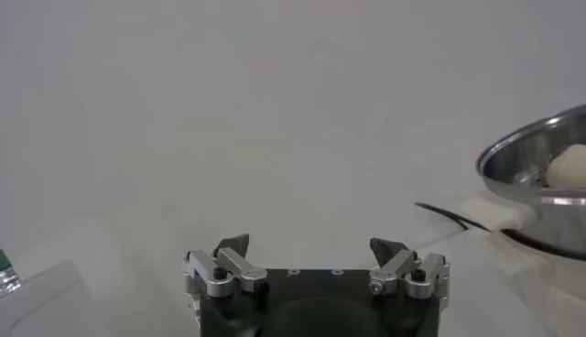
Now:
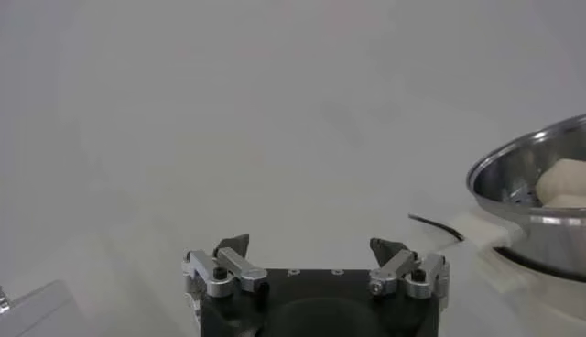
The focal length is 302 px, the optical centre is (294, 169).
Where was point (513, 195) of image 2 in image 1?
[522, 181]
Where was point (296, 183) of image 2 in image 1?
[302, 169]
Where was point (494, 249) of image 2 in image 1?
[503, 232]
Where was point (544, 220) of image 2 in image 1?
[555, 201]
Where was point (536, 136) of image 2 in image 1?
[549, 122]
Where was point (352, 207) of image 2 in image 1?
[357, 194]
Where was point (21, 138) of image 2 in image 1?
[29, 121]
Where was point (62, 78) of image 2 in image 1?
[69, 60]
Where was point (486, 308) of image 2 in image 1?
[491, 294]
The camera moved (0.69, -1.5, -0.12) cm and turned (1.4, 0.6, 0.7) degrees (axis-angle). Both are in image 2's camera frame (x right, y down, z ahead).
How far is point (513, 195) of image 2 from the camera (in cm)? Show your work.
Match in image 1: (522, 181)
Lens distortion: small
Without the rotation = (522, 181) rotated by (-1.4, -0.6, -0.7) degrees = (518, 186)
Disparity in y = 186 - 195 = -9 px, too small to triangulate
Estimated depth ≈ 44.5 cm
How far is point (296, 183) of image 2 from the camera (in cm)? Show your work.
Match in image 1: (302, 169)
Lens distortion: small
Without the rotation = (302, 169) rotated by (-1.4, -0.6, -0.7) degrees = (299, 176)
Disparity in y = 176 - 183 = -7 px, too small to triangulate
Estimated depth ≈ 65.7 cm
